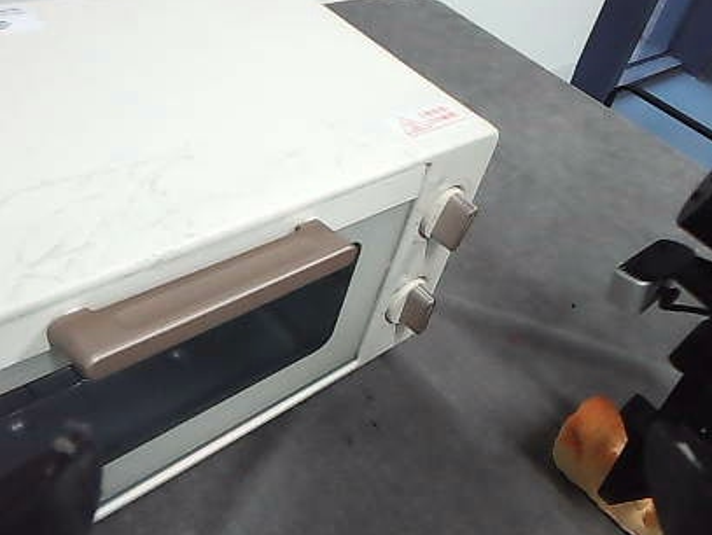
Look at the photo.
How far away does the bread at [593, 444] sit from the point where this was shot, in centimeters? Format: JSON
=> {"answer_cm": 51.9}
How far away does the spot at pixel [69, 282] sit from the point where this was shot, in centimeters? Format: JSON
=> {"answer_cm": 29.2}
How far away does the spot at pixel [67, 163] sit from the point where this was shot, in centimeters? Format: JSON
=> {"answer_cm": 34.0}
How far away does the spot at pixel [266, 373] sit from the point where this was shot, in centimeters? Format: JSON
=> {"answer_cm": 46.1}
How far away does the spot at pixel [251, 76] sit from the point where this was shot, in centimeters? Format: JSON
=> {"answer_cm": 43.5}
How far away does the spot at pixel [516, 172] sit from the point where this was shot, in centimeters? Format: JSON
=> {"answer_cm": 84.5}
